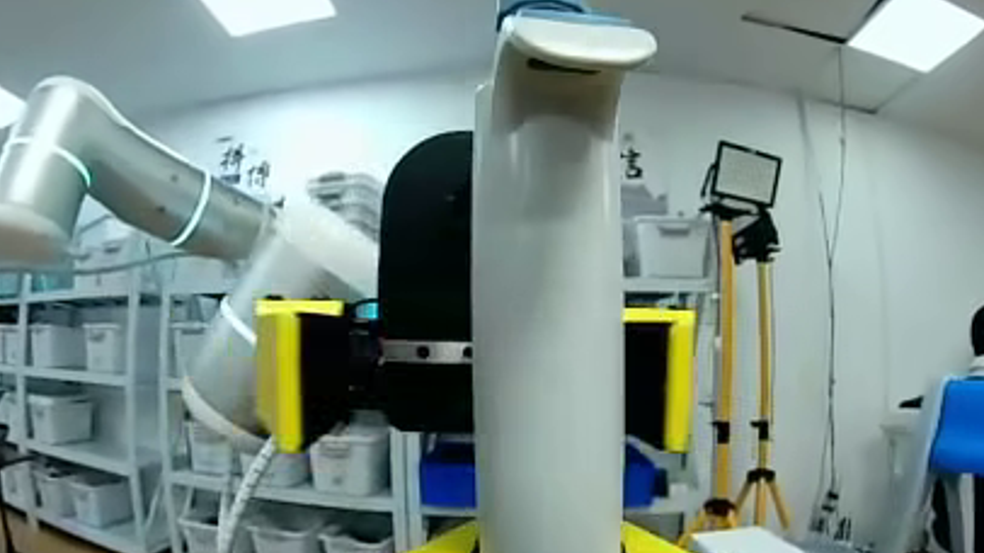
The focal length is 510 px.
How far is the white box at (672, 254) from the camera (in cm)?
197.2
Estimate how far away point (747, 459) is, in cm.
230.4
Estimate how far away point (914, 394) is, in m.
2.426
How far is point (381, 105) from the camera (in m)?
2.433
